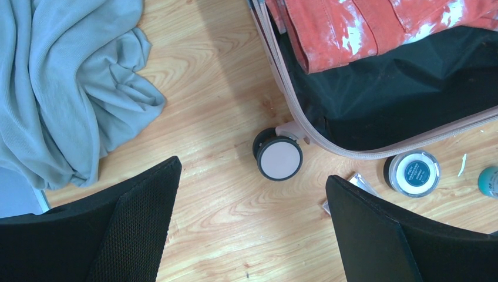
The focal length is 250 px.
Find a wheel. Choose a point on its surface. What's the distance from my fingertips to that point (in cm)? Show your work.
Where the fingertips would meet: at (252, 175), depth ≈ 14.9 cm
Wheel: at (277, 152), depth ≈ 29.1 cm
Ahead = object depth − fingertip depth = 29.1 − 14.9 = 14.2 cm
Right of the fingertips ≈ 2.8 cm
Down from the fingertips ≈ -0.8 cm
Total distance = √(ahead² + right² + down²) = √(14.2² + 2.8² + (-0.8)²) = 14.5 cm
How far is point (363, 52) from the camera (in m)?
0.293
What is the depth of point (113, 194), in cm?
9.5
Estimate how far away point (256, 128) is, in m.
0.343
